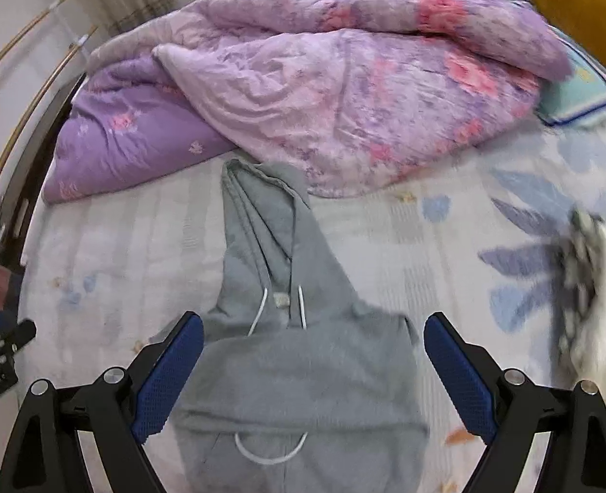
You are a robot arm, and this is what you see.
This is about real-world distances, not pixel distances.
Q: How far are the spot at column 485, row 310 and the spot at column 366, row 156 from each other? Reply in plain English.
A: As the crow flies, the spot at column 485, row 310 to the spot at column 366, row 156 is 36.0cm.
Q: Find the distance between the spot at column 274, row 457 and the spot at column 297, row 128. Reply in plain English.
A: The straight-line distance between the spot at column 274, row 457 and the spot at column 297, row 128 is 63.0cm.
Q: Need depth of the spot at column 300, row 465 from the camera. Reply in plain English.
A: The distance between the lens and the spot at column 300, row 465 is 39.8cm.
